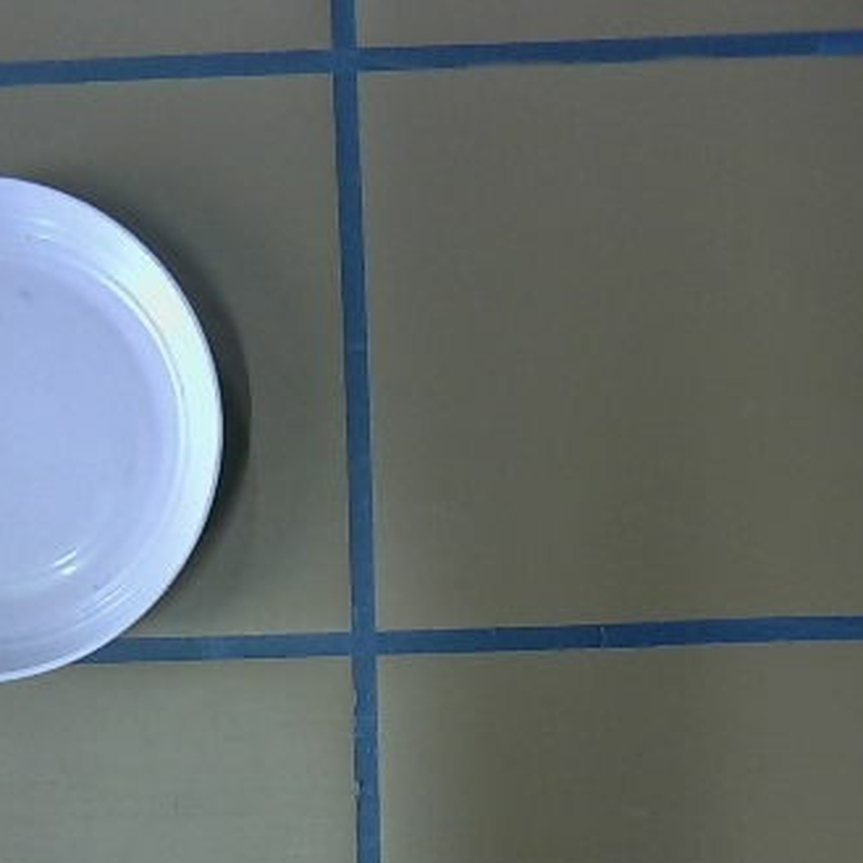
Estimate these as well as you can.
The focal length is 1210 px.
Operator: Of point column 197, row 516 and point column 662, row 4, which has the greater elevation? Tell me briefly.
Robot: Of point column 197, row 516 and point column 662, row 4, point column 197, row 516 is higher.
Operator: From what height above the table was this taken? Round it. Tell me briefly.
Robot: The lens's height over the table is 50 cm.
